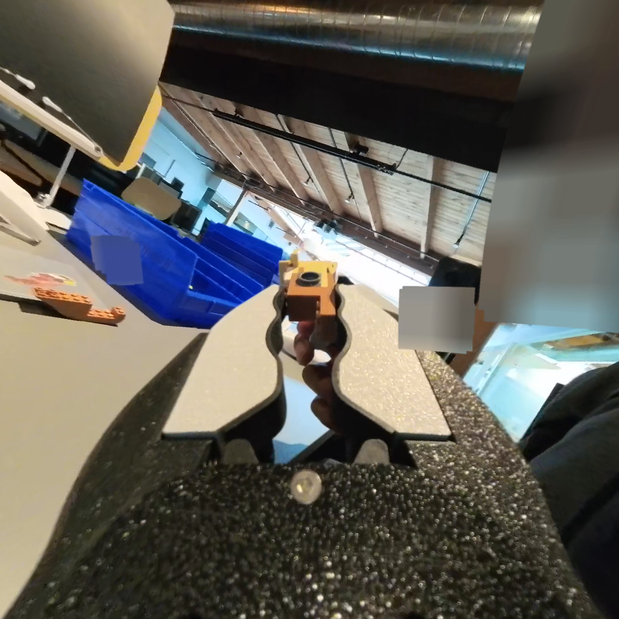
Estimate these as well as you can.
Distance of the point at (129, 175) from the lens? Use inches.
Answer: ~90.9 inches.
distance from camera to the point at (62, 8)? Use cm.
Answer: ~46.2 centimetres.
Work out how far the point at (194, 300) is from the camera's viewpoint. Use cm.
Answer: ~37.4 centimetres.
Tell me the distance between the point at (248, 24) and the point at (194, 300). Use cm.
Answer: ~314.1 centimetres.
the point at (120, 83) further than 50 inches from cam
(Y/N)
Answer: N.
